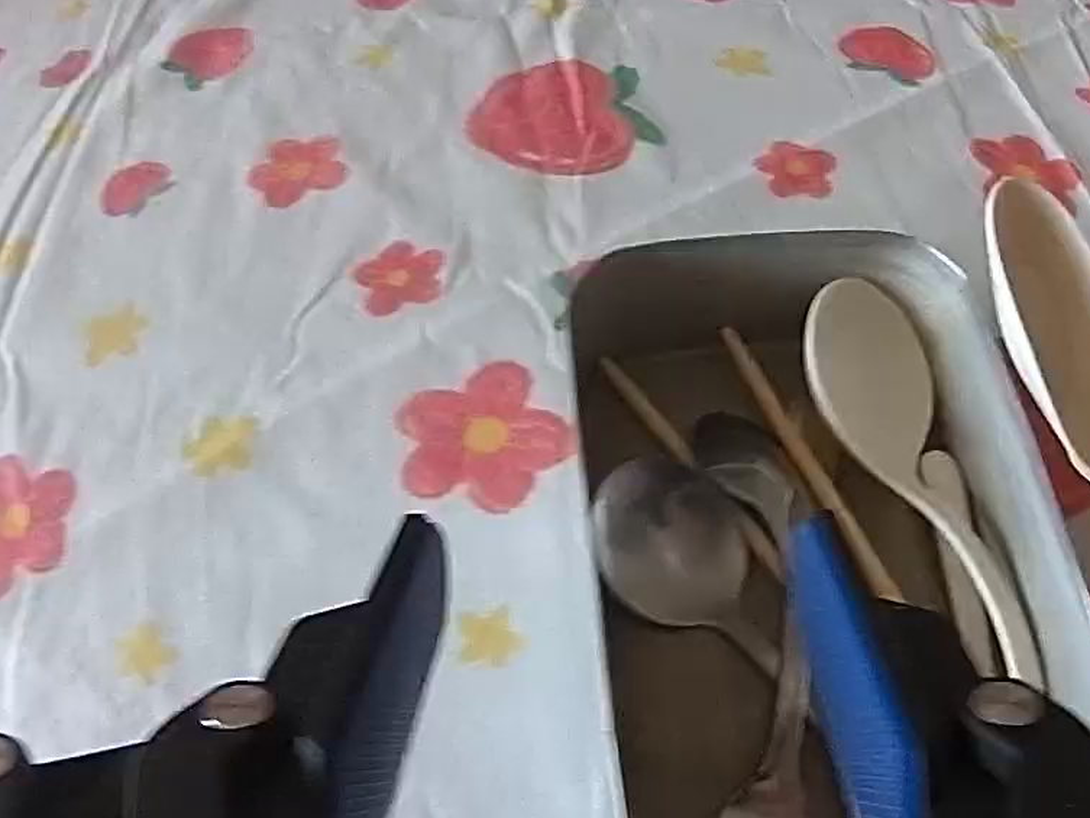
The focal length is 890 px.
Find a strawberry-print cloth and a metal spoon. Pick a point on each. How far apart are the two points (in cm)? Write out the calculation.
Strawberry-print cloth: at (177, 264), depth ≈ 32.3 cm
Metal spoon: at (668, 532), depth ≈ 23.8 cm
Gap in the image plane ≈ 20.5 cm
Depth gap = 32.3 − 23.8 = 8.5 cm
Distance = √(gap in the image plane² + depth gap²) = √(20.5² + 8.5²) = 22.2 cm
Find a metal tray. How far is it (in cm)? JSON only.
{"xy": [683, 695], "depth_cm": 22.9}
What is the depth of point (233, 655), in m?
0.230
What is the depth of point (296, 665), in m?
0.086
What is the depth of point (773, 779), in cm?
21.4
